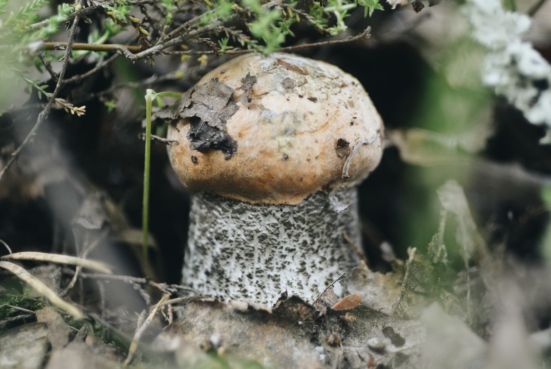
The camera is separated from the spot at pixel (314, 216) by 12.2cm.
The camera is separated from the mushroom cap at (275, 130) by 10.8cm.
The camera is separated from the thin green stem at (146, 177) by 12.4cm.
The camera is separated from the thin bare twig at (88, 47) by 11.8cm.
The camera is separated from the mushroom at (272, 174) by 10.9cm.
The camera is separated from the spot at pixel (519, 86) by 13.5cm.
